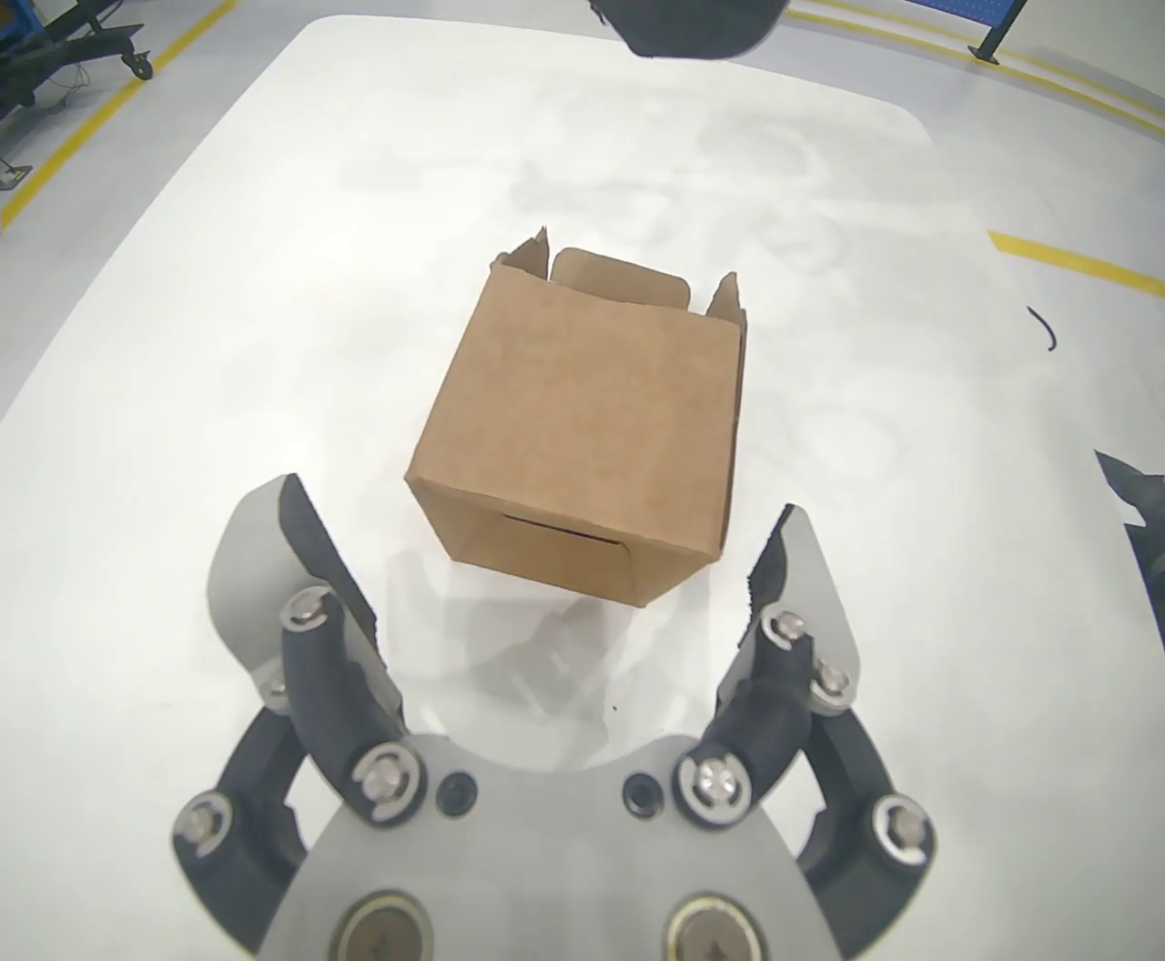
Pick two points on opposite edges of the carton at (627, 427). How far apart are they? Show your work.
Physical size ~ 7.9 cm
Edge pixels: (443, 382), (734, 453)
Size in pixels = sqrt((734 - 443)**2 + (453 - 382)**2) = 300 px
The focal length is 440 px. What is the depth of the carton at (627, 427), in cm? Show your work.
Distance = focal length * physical size / size in pixels = 440 * 7.9 / 300 = 11.6 cm
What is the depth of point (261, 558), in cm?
7.9
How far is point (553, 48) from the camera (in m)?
0.37
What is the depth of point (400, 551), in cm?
17.8
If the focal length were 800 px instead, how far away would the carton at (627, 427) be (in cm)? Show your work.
Distance = focal length * physical size / size in pixels = 800 * 7.9 / 300 = 21.1 cm
